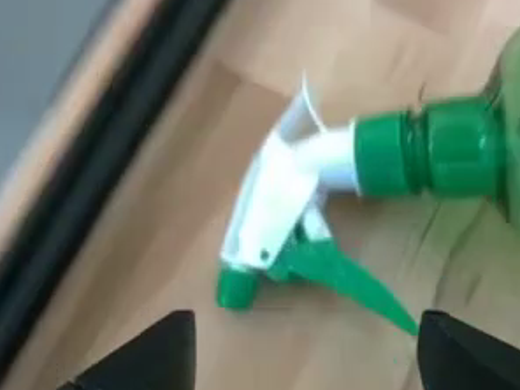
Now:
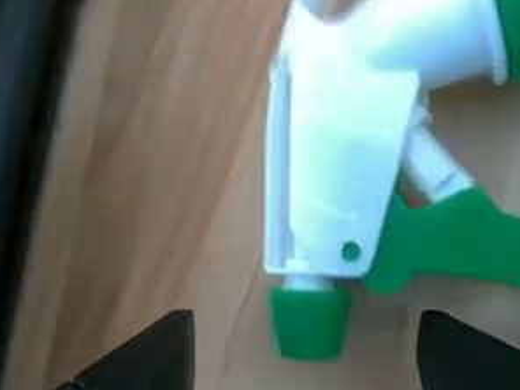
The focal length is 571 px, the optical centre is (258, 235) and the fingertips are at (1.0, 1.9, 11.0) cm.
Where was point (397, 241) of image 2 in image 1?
[287, 255]
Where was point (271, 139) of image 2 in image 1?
[243, 193]
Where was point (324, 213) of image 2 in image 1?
[256, 233]
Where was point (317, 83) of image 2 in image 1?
[273, 172]
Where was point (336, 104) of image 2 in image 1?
[278, 184]
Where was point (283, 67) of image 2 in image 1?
[259, 161]
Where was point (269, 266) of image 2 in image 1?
[223, 254]
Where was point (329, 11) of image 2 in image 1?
[289, 140]
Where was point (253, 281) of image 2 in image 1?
[213, 264]
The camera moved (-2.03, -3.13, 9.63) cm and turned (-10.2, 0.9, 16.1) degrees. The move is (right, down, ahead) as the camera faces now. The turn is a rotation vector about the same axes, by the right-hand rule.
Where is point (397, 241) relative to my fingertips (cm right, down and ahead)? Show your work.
Same point in image 1: (287, 255)
Lens distortion: small
With the camera's turn undone = (287, 255) rotated by (10.2, -0.9, -16.1) degrees = (269, 146)
Parallax in x = 269 - 397 = -128 px
Pixels from centre = 269 - 258 = 11 px
Depth = (focal length * move right - pixels from centre * move ahead) / parallax = (571 * (-2.03) - 11 * 9.63) / (-128) = (-1159.13 - 105.93) / (-128) = -1265.06 / (-128) = 9.9 cm
Right of the camera = (x - centre x) * depth / focal length = (397 - 258) * 9.9 / 571 = 2.4 cm
Down from the camera = (y - centre y) * depth / focal length = (241 - 235) * 9.9 / 571 = 0.1 cm
Offset = (right, down, depth) - fingertips = (2.4, 0.1, 9.9) - (1.0, 1.9, 11.0) = (1.4, -1.8, -1.1) cm
Between the fingers? no
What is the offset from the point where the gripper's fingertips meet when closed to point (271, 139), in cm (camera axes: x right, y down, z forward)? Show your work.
Same point in image 1: (243, 193)
Lens distortion: small
With the camera's turn undone = (243, 193) rotated by (10.2, -0.9, -16.1) degrees = (208, 97)
Parallax in x = 208 - 271 = -63 px
Pixels from centre = 208 - 258 = -50 px
Depth = (focal length * move right - pixels from centre * move ahead) / parallax = (571 * (-2.03) - (-50) * 9.63) / (-63) = (-1159.13 - (-481.5)) / (-63) = -677.63 / (-63) = 10.8 cm
Right of the camera = (x - centre x) * depth / focal length = (271 - 258) * 10.8 / 571 = 0.2 cm
Down from the camera = (y - centre y) * depth / focal length = (139 - 235) * 10.8 / 571 = -1.8 cm
Offset = (right, down, depth) - fingertips = (0.2, -1.8, 10.8) - (1.0, 1.9, 11.0) = (-0.8, -3.7, -0.2) cm
Between the fingers? no
